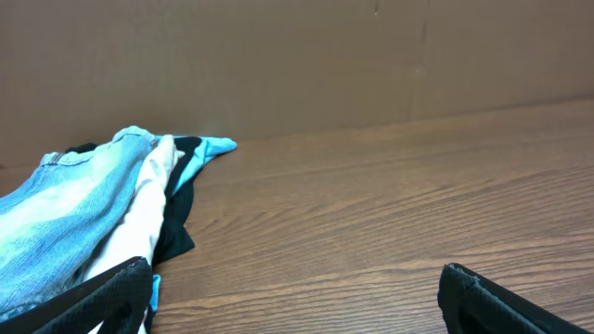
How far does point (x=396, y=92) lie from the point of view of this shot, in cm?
62.5
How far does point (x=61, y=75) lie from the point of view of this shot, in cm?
50.2
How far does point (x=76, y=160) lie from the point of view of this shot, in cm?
47.8
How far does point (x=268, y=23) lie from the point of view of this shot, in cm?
51.3
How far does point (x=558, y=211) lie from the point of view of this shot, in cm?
37.0
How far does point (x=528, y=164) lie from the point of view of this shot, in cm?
47.2
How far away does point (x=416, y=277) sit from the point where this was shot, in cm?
29.9
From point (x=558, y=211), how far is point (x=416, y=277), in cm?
22.4
